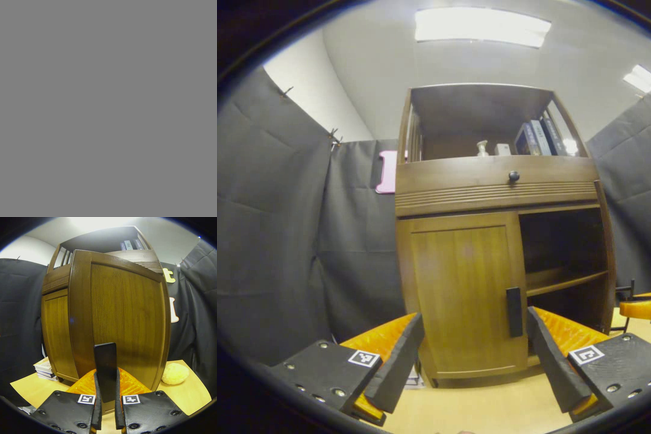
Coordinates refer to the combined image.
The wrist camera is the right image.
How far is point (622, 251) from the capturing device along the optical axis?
79.4cm

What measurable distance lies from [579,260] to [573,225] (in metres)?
0.162

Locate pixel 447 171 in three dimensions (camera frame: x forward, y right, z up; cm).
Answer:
(46.9, 3.1, 13.1)

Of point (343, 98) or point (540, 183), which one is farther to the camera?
point (343, 98)

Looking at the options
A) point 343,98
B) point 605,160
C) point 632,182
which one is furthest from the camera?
point 343,98

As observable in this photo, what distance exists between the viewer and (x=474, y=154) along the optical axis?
0.927m

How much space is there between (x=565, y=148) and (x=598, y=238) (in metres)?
0.417

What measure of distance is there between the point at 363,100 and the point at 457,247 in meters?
2.611

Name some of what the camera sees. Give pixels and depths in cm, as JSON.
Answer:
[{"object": "cabinet", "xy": [502, 180], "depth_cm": 44.7}, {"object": "shelf", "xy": [562, 278], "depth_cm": 47.1}]

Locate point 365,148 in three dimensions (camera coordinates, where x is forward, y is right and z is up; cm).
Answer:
(126.0, -51.1, 55.0)

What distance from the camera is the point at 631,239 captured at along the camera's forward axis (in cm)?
75.9

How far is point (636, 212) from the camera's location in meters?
0.748

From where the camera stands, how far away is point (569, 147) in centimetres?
57.2

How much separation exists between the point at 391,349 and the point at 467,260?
0.346m

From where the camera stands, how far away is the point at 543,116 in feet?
2.343

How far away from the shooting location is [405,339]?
10.4 centimetres

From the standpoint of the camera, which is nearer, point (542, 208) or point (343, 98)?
point (542, 208)

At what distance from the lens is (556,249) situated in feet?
2.370
